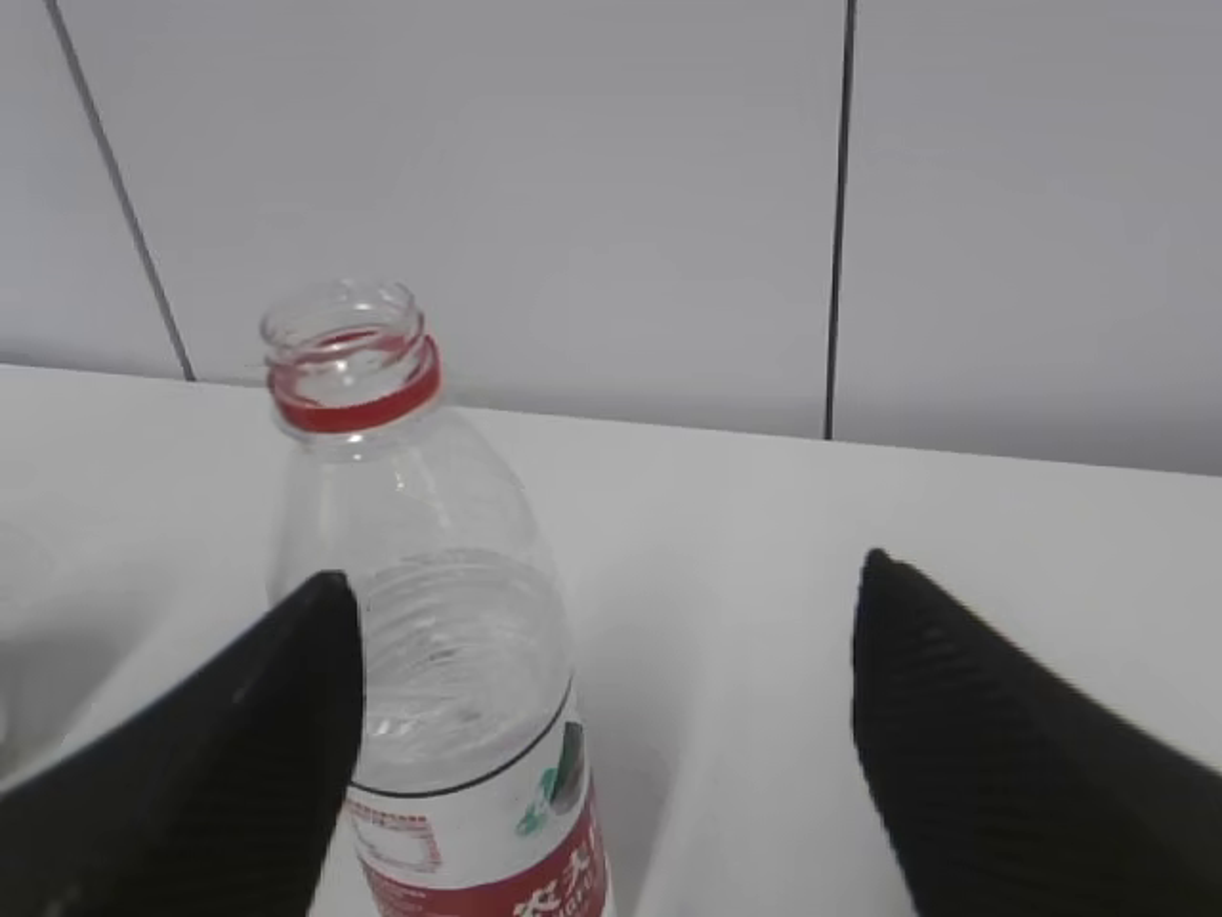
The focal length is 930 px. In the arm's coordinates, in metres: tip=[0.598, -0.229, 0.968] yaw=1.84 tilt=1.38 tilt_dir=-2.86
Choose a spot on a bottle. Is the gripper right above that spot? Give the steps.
Bottle: pixel (449, 669)
Where the gripper would land: below the image
Gap right in the image: about -0.035 m
Gap up in the image: about 0.044 m
Image right, in the arm's axes = (cos(yaw), sin(yaw)) = (cos(1.84), sin(1.84)) = (-0.266, 0.964)
Image up, in the arm's axes = (-sin(yaw), cos(yaw)) = (-0.964, -0.266)
Move = gap right * image right + gap up * image up = -0.035 * (-0.266, 0.964) + 0.044 * (-0.964, -0.266) = (-0.033, -0.045) m
New position = tip + move = (0.598, -0.229) + (-0.033, -0.045) = (0.565, -0.274) m
Length of the move = sqrt((-0.033)^2 + (-0.045)^2) = 0.056 m
Lined up (within 0.02 m)? 0.056 >= 0.02, so no
